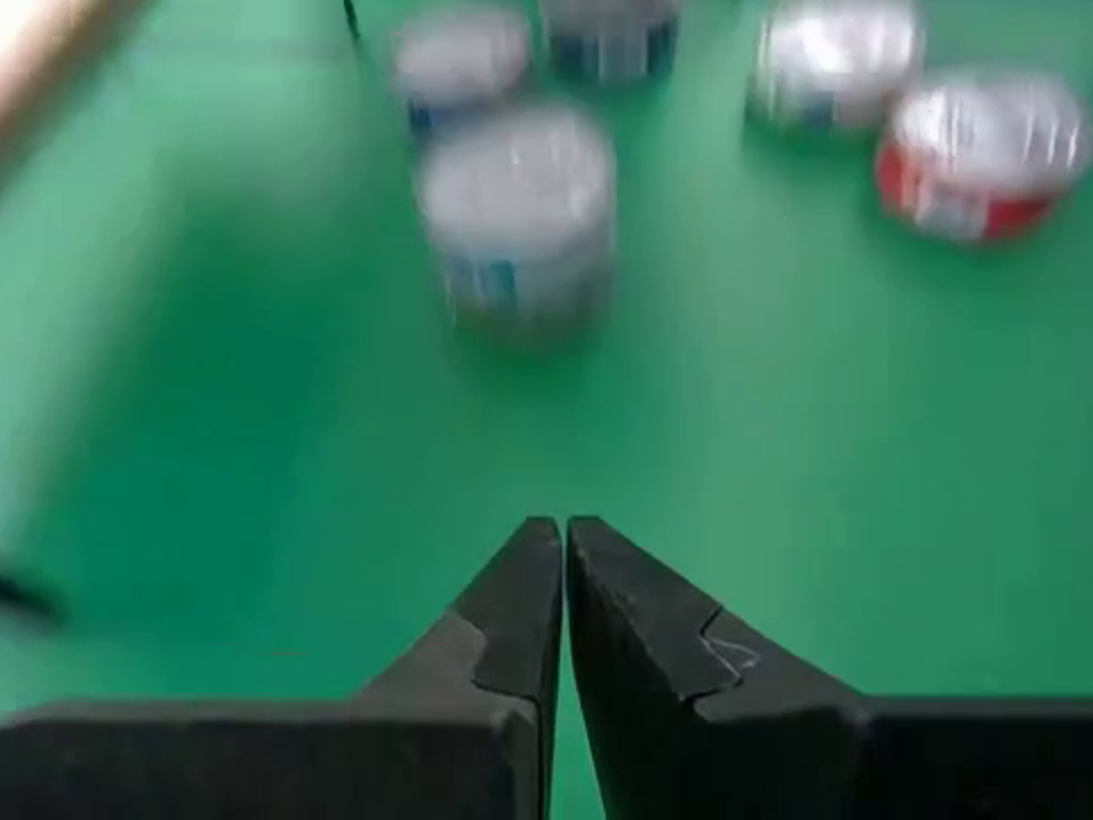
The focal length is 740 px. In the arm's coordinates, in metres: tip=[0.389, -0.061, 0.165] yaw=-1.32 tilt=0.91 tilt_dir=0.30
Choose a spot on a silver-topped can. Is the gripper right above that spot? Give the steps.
Silver-topped can: pixel (987, 149)
Spot straight below the gripper: (559, 737)
Error right in the image ≈ 0.208 m
Error up in the image ≈ 0.241 m
Image right, in the arm's axes = (cos(yaw), sin(yaw)) = (cos(-1.32), sin(-1.32)) = (0.248, -0.969)
Image up, in the arm's axes = (-sin(yaw), cos(yaw)) = (0.969, 0.248)
Move = error right × image right + error up × image up = 0.208 × (0.248, -0.969) + 0.241 × (0.969, 0.248) = (0.285, -0.142) m
New position = tip + move = (0.389, -0.061) + (0.285, -0.142) = (0.674, -0.203) m
Length of the move = √(0.285² + (-0.142)²) = 0.318 m
Lined up (within 0.02 m)? 0.318 ≥ 0.02, so no
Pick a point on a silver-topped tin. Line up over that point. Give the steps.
Silver-topped tin: pixel (518, 178)
Spot straight below the gripper: (559, 737)
Error right in the image ≈ -0.008 m
Error up in the image ≈ 0.208 m
Image right, in the arm's axes = (cos(yaw), sin(yaw)) = (cos(-1.32), sin(-1.32)) = (0.248, -0.969)
Image up, in the arm's axes = (-sin(yaw), cos(yaw)) = (0.969, 0.248)
Move = error right × image right + error up × image up = -0.008 × (0.248, -0.969) + 0.208 × (0.969, 0.248) = (0.200, 0.059) m
New position = tip + move = (0.389, -0.061) + (0.200, 0.059) = (0.589, -0.002) m
Length of the move = √(0.200² + 0.059²) = 0.209 m
Lined up before moving (within 0.02 m)? 0.209 ≥ 0.02, so no
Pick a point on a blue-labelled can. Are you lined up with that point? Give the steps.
Blue-labelled can: pixel (461, 48)
Spot straight below the gripper: (559, 737)
Error right in the image ≈ -0.039 m
Error up in the image ≈ 0.359 m
Image right, in the arm's axes = (cos(yaw), sin(yaw)) = (cos(-1.32), sin(-1.32)) = (0.248, -0.969)
Image up, in the arm's axes = (-sin(yaw), cos(yaw)) = (0.969, 0.248)
Move = error right × image right + error up × image up = -0.039 × (0.248, -0.969) + 0.359 × (0.969, 0.248) = (0.338, 0.127) m
New position = tip + move = (0.389, -0.061) + (0.338, 0.127) = (0.727, 0.066) m
Length of the move = √(0.338² + 0.127²) = 0.361 m
Lined up (within 0.02 m)? 0.361 ≥ 0.02, so no
